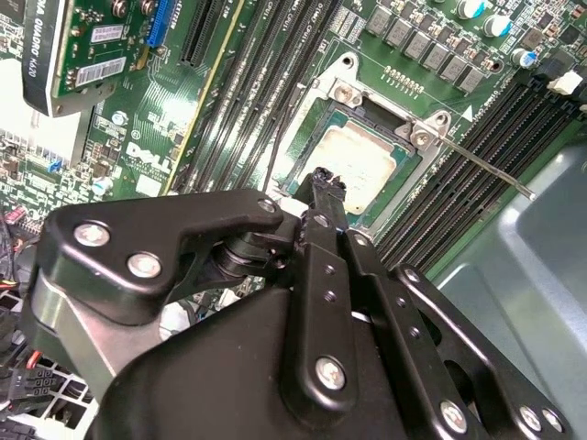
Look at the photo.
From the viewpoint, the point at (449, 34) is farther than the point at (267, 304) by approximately 3.2in.
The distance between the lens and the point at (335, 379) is 2.4in.
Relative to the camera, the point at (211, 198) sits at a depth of 4.0in.
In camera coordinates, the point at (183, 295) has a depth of 3.9in.
